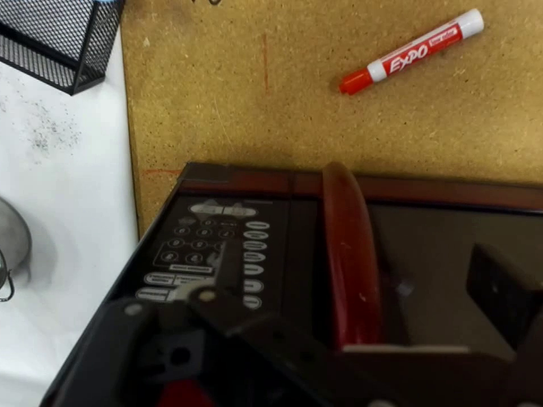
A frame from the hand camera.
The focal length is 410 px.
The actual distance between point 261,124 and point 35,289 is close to 14 inches.
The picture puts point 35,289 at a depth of 20 inches.
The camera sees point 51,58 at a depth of 15 inches.
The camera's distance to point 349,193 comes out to 10 inches.
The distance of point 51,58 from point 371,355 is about 15 inches.
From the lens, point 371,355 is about 4 inches away.
